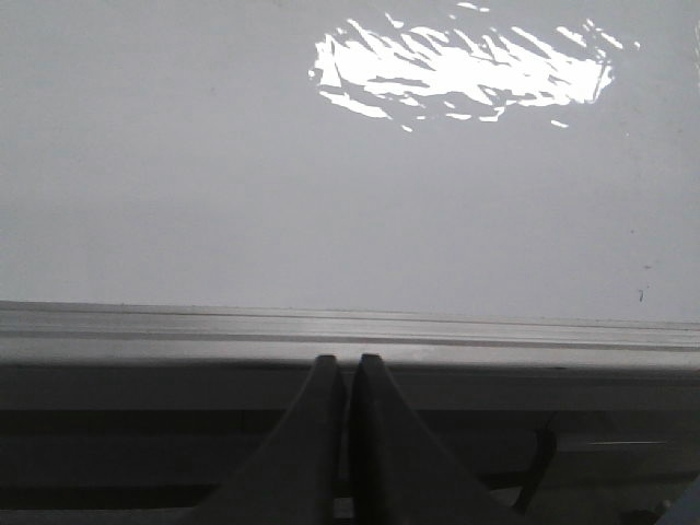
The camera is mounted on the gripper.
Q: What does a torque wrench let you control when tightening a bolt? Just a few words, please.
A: How much torque is applied
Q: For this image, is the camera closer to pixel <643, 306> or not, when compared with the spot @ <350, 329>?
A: nope
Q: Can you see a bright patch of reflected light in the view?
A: Yes, there is one.
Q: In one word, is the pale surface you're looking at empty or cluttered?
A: Empty
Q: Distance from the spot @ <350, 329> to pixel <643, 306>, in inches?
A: 4.7 inches
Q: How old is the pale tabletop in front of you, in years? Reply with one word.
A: Unknown
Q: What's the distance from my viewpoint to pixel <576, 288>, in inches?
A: 8.3 inches
